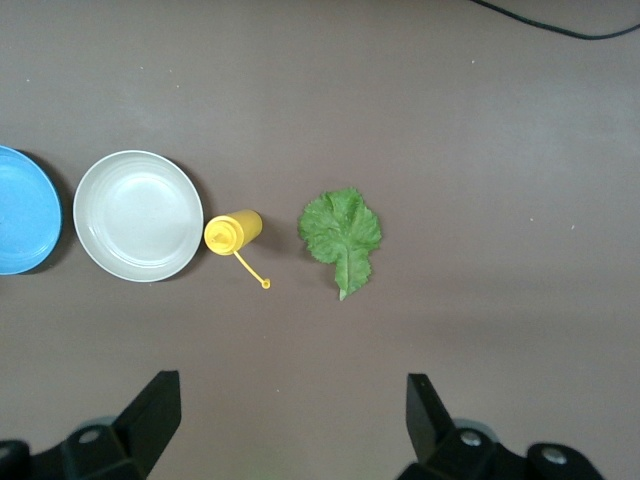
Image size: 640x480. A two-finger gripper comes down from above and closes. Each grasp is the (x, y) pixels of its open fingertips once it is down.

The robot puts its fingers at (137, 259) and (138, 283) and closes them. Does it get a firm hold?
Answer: Yes

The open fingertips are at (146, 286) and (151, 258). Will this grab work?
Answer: Yes

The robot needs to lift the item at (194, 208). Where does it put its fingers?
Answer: [[185, 224], [209, 225]]

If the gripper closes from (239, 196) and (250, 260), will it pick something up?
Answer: No

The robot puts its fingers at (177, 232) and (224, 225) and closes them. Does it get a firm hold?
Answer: No

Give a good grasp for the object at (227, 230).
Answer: [[225, 266], [238, 199]]

